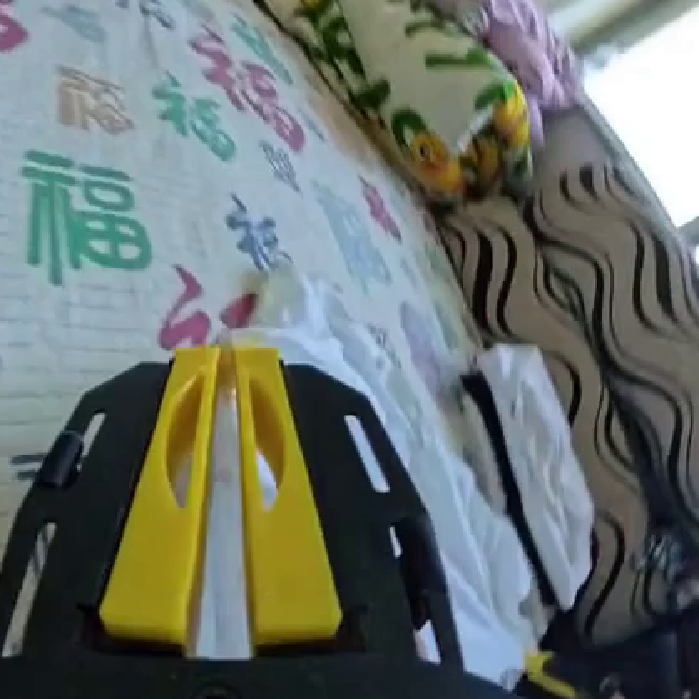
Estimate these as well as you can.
Q1. From where this photo was taken, how far away is the surface at (382, 144), in meters? A rough figure will do.
A1. 0.98 meters

Q2. The surface at (271, 134) closer than 0.9 meters to the lens?
A2. Yes

Q3. What depth would a depth sensor at the camera report for the surface at (373, 96), in meters? A rough figure will do.
A3. 0.90 meters

Q4. How far away does the surface at (594, 171) sit from the point where this was shot, in meters? A rough figure will do.
A4. 0.98 meters

Q5. Report the depth value at the surface at (131, 318). Report lengths in meters. A rough figure will do.
A5. 0.26 meters

Q6. Give me the range from the camera to the surface at (209, 79). Report lengths in meters. A rough figure will do.
A6. 0.47 meters

